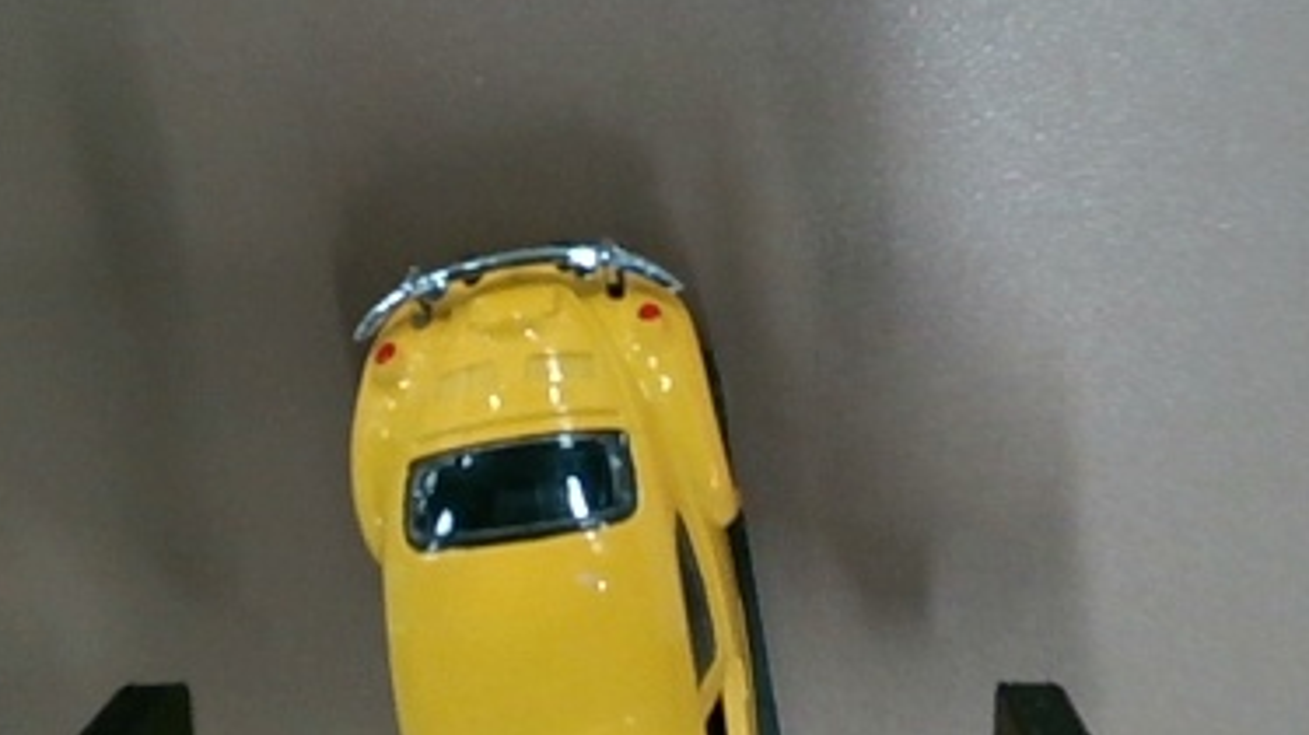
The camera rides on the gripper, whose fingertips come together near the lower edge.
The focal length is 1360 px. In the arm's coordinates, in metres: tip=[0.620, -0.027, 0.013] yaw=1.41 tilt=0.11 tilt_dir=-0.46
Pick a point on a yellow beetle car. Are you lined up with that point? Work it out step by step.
Yellow beetle car: at (544, 481)
Going straight down, the gripper lands at: (597, 710)
Error right in the picture ≈ -0.003 m
Error up in the picture ≈ 0.035 m
Picture right, in the arm's axes = (cos(yaw), sin(yaw)) = (cos(1.41), sin(1.41)) = (0.160, 0.987)
Picture up, in the arm's axes = (-sin(yaw), cos(yaw)) = (-0.987, 0.160)
Move = error right · picture right + error up · picture up = -0.003 · (0.160, 0.987) + 0.035 · (-0.987, 0.160) = (-0.035, 0.003) m
New position = tip + move = (0.620, -0.027) + (-0.035, 0.003) = (0.585, -0.024) m
Distance to move = √((-0.035)² + 0.003²) = 0.035 m
Lined up (within 0.02 m)? 0.035 ≥ 0.02, so no
